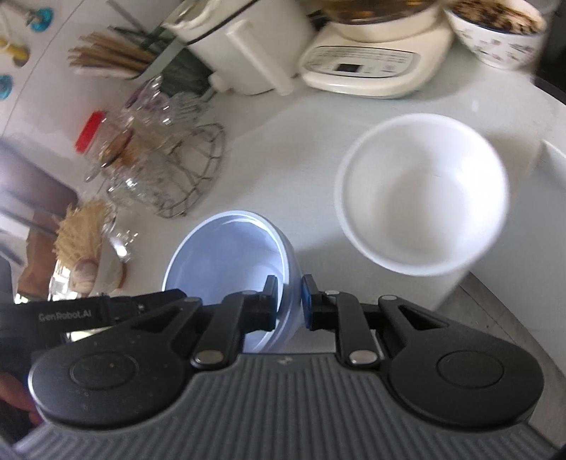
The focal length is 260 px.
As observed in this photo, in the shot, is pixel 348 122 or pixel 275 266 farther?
pixel 348 122

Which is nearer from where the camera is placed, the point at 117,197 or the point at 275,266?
the point at 275,266

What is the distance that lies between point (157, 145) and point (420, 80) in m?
0.305

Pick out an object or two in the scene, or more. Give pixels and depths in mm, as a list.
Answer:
- handle [248,46]: 234 mm
- white bowl [421,191]: 195 mm

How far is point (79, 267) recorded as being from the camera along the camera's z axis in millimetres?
307

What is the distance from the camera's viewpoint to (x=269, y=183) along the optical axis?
0.939ft

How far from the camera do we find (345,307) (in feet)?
0.275

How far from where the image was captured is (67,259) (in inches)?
13.57

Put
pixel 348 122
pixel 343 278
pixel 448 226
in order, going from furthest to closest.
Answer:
1. pixel 348 122
2. pixel 343 278
3. pixel 448 226

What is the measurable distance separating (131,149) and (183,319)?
0.271m

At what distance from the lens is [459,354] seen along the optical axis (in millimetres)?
49

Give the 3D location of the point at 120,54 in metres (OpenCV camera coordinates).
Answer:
(-0.292, -0.286, 0.325)

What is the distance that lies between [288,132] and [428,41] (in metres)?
0.199

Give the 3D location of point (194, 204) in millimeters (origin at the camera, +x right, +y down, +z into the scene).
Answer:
(-127, -16, 346)

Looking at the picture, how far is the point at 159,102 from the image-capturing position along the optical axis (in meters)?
0.296

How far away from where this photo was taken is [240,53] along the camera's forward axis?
0.285m

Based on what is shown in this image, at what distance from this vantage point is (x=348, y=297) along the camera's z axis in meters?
0.093

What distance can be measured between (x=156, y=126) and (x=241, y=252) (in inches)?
9.02
